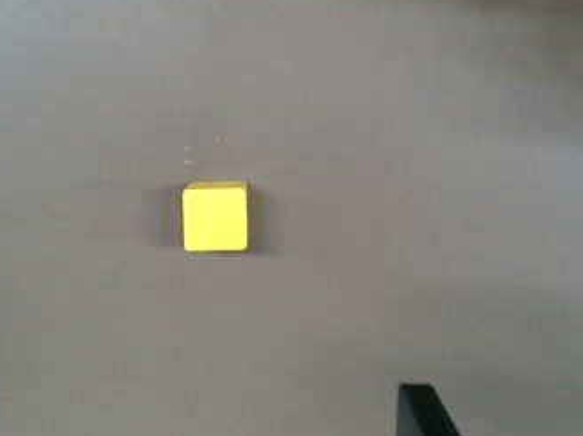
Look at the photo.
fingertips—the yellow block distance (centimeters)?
38.0
